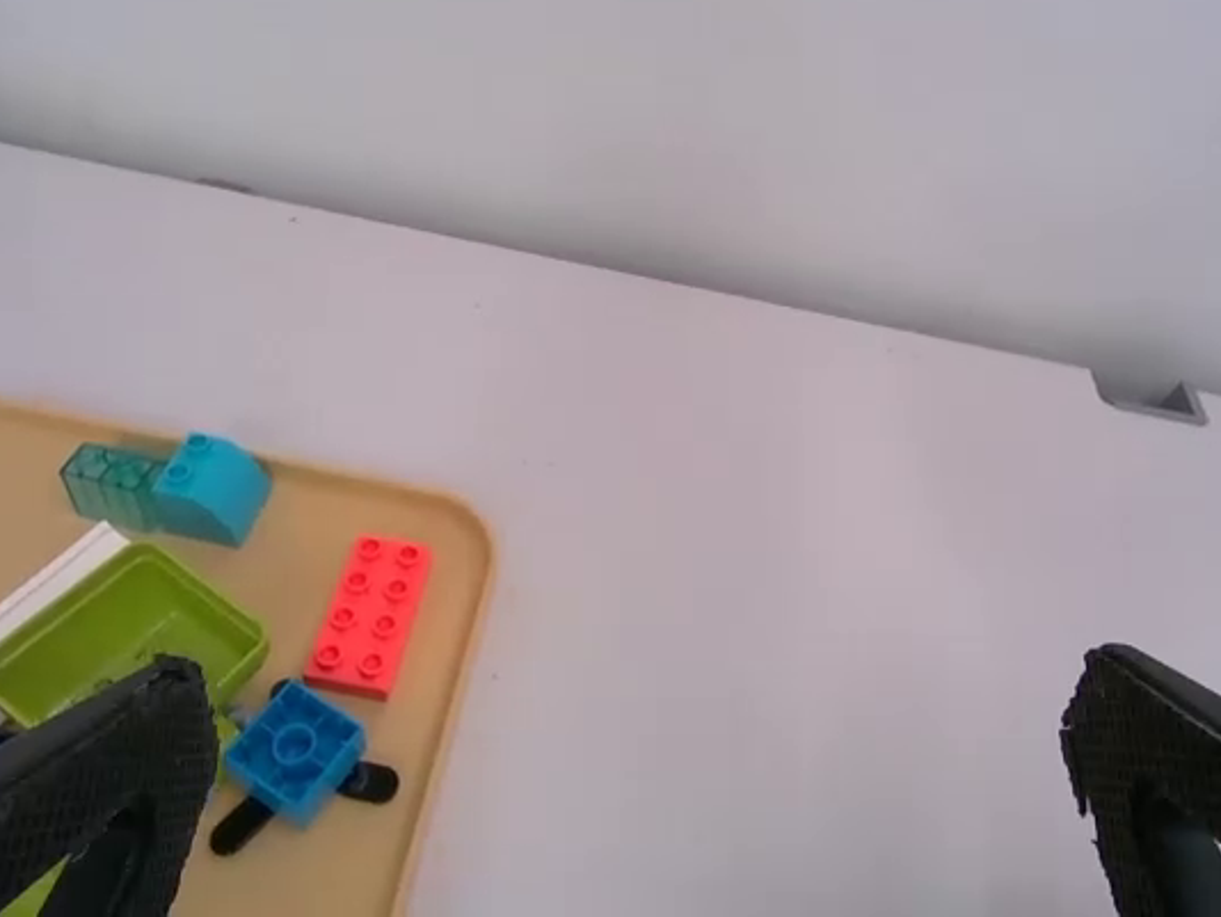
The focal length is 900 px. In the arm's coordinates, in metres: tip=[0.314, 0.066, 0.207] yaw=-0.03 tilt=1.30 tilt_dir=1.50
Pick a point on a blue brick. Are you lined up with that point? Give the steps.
Blue brick: at (296, 746)
Going straight down, the gripper lands: below the image
Error right in the image ≈ -0.085 m
Error up in the image ≈ 0.088 m
Image right, in the arm's axes = (cos(yaw), sin(yaw)) = (cos(-0.03), sin(-0.03)) = (1.000, -0.030)
Image up, in the arm's axes = (-sin(yaw), cos(yaw)) = (0.030, 1.000)
Move = error right * image right + error up * image up = -0.085 * (1.000, -0.030) + 0.088 * (0.030, 1.000) = (-0.082, 0.091) m
Target = tip + move = (0.314, 0.066) + (-0.082, 0.091) = (0.232, 0.157) m
Length of the move = sqrt((-0.082)^2 + 0.091^2) = 0.122 m
Lined up (within 0.02 m)? 0.122 >= 0.02, so no
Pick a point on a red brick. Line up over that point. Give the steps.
Red brick: at (373, 616)
Going straight down, the gripper lands: below the image
Error right in the image ≈ -0.072 m
Error up in the image ≈ 0.146 m
Image right, in the arm's axes = (cos(yaw), sin(yaw)) = (cos(-0.03), sin(-0.03)) = (1.000, -0.030)
Image up, in the arm's axes = (-sin(yaw), cos(yaw)) = (0.030, 1.000)
Move = error right * image right + error up * image up = -0.072 * (1.000, -0.030) + 0.146 * (0.030, 1.000) = (-0.068, 0.148) m
Target = tip + move = (0.314, 0.066) + (-0.068, 0.148) = (0.246, 0.214) m
Length of the move = sqrt((-0.068)^2 + 0.148^2) = 0.163 m
Already lined up (within 0.02 m)? 0.163 >= 0.02, so no
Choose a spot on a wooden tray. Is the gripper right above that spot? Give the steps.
Wooden tray: at (456, 609)
Going straight down, the gripper lands: below the image
Error right in the image ≈ -0.043 m
Error up in the image ≈ 0.160 m
Image right, in the arm's axes = (cos(yaw), sin(yaw)) = (cos(-0.03), sin(-0.03)) = (1.000, -0.030)
Image up, in the arm's axes = (-sin(yaw), cos(yaw)) = (0.030, 1.000)
Move = error right * image right + error up * image up = -0.043 * (1.000, -0.030) + 0.160 * (0.030, 1.000) = (-0.038, 0.161) m
Target = tip + move = (0.314, 0.066) + (-0.038, 0.161) = (0.276, 0.227) m
Length of the move = sqrt((-0.038)^2 + 0.161^2) = 0.165 m
Lined up (within 0.02 m)? 0.165 >= 0.02, so no
